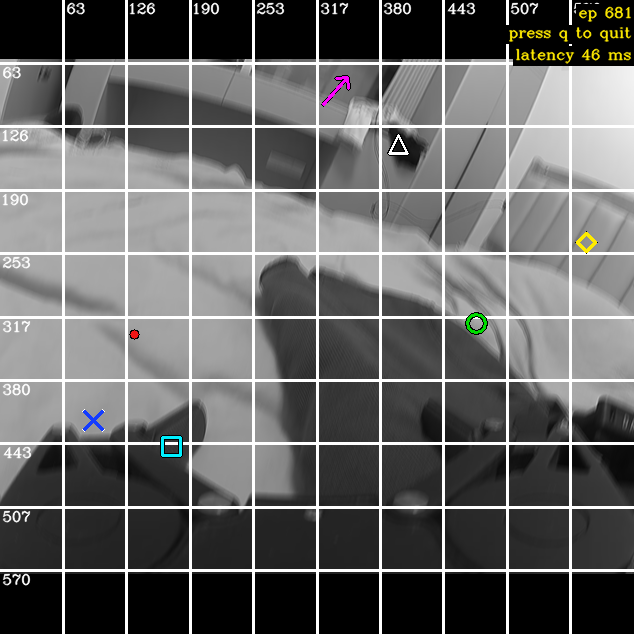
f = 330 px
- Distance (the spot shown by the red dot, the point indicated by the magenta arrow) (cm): 266.7
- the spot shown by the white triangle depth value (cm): 160.4
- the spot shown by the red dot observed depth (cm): 17.1
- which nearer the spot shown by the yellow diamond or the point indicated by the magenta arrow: spot shown by the yellow diamond
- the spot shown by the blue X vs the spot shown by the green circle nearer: spot shown by the blue X
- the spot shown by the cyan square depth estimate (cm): 10.1
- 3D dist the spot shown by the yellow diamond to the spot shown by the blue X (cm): 141.3
